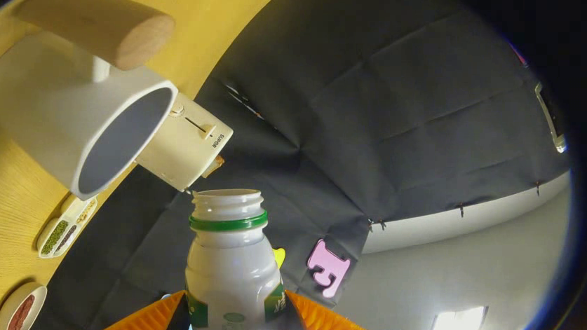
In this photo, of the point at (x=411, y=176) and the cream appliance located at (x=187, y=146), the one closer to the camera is the cream appliance located at (x=187, y=146).
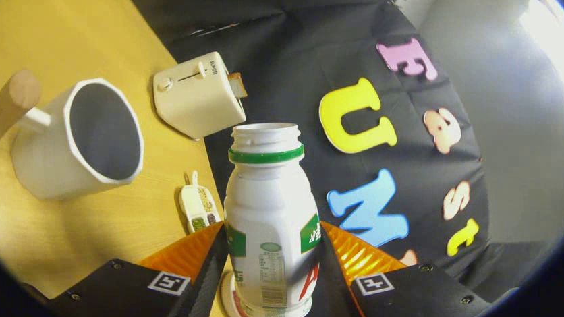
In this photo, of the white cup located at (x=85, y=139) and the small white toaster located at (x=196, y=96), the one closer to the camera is the white cup.
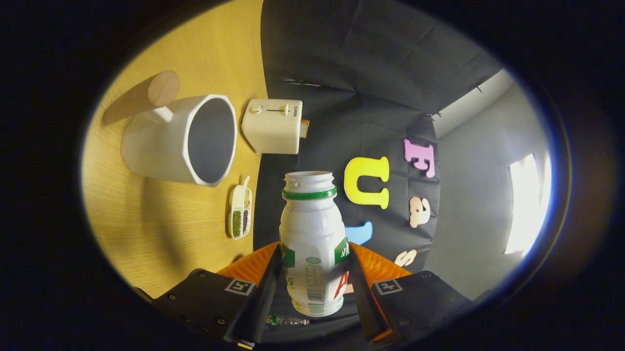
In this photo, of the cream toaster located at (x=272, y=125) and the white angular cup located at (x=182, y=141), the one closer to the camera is the white angular cup.
